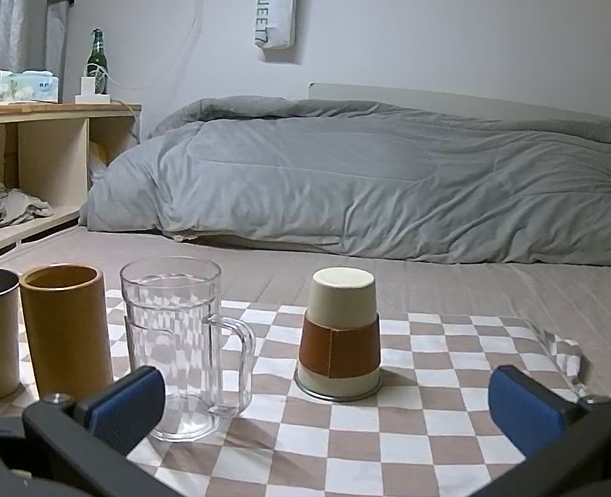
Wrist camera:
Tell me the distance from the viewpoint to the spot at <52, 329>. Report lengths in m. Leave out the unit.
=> 0.34
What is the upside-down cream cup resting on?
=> The checkered cloth
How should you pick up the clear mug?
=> Grip it gently by its handle or sides and keep it steady, since it could break if dropped.
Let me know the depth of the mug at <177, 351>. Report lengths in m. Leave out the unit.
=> 0.34
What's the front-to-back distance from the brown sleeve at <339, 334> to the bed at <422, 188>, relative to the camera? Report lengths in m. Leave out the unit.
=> 0.76
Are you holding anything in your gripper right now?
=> No, your gripper is open and holding nothing.
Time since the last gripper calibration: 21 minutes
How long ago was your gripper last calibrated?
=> Your gripper was last calibrated 21 minutes ago.
